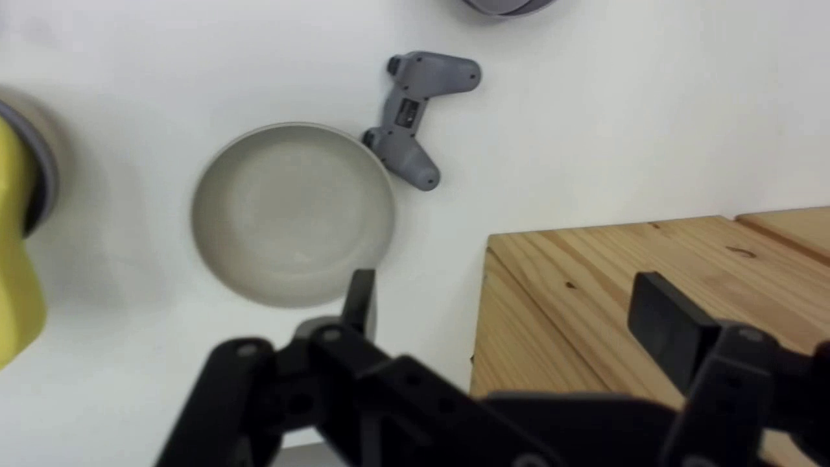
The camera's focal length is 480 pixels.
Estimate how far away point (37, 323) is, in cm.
42.1
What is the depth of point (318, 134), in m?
0.500
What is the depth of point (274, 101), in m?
0.502
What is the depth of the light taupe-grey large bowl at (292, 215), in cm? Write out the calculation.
True size ≈ 21.4 cm
Edges: (192, 215), (394, 215)
Size in the image = 394 − 192 = 202 px
Distance from the camera = focal length × true size / size in the image = 480 × 21.4 / 202 = 50.9 cm
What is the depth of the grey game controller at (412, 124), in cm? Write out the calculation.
True size ≈ 13.4 cm
Edges: (393, 172), (441, 54)
Size in the image = √((441 − 393)² + (172 − 54)²) = 127 px
Distance from the camera = focal length × true size / size in the image = 480 × 13.4 / 127 = 50.6 cm
